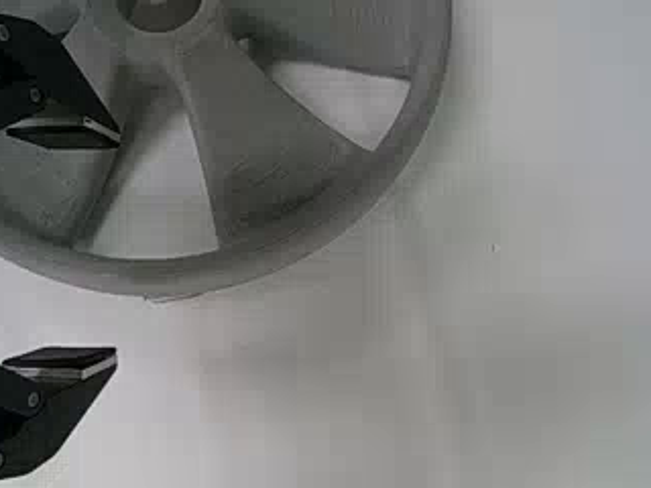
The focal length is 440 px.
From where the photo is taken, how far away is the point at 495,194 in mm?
251

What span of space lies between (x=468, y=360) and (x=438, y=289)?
1.59 inches

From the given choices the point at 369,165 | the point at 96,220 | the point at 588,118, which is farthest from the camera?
the point at 588,118

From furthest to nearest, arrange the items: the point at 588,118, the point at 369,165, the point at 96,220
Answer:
the point at 588,118
the point at 96,220
the point at 369,165

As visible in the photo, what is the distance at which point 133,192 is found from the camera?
0.781 ft

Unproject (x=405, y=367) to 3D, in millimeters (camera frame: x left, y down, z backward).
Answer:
(-42, 65, -232)

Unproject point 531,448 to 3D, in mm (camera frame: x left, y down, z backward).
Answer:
(-106, 105, -227)

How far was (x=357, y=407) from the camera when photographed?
0.23 metres

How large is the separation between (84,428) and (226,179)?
0.15 metres

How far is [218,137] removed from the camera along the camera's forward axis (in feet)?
0.72

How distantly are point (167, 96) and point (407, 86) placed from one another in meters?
0.13

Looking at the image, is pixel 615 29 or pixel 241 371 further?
pixel 615 29

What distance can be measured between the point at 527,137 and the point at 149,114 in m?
0.22

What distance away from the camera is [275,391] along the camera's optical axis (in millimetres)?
228

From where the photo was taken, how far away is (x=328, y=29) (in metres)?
0.24

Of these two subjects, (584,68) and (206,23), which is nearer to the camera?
(206,23)

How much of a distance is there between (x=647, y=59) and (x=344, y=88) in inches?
7.24

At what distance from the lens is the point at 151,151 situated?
242 millimetres

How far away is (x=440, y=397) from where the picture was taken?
0.23 meters

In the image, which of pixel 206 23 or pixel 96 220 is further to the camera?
pixel 96 220

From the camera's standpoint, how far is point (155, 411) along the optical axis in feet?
0.73

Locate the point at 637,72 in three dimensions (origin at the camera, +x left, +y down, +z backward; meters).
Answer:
(-0.186, -0.103, -0.268)

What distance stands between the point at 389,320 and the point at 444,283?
3.6 cm
